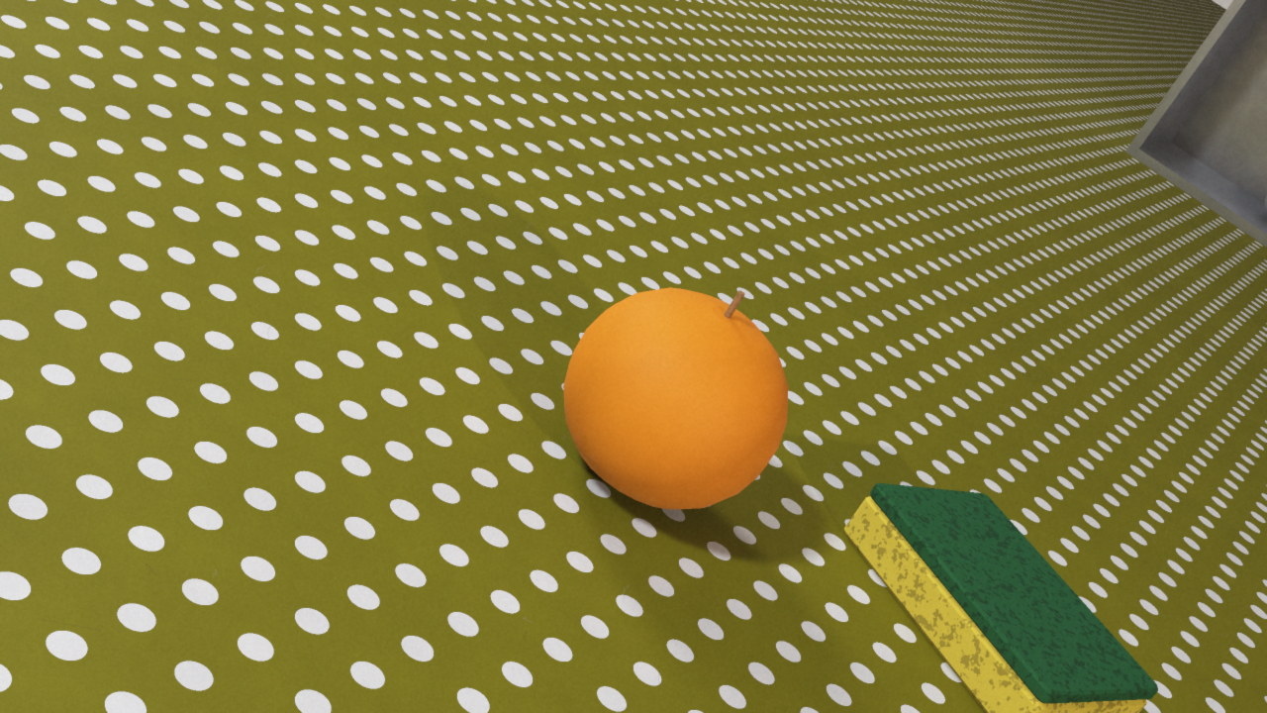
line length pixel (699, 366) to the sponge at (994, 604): 14.9 cm
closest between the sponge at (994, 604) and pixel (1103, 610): the sponge at (994, 604)
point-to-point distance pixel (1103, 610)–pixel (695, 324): 26.5 cm
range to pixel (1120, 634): 66.1 cm
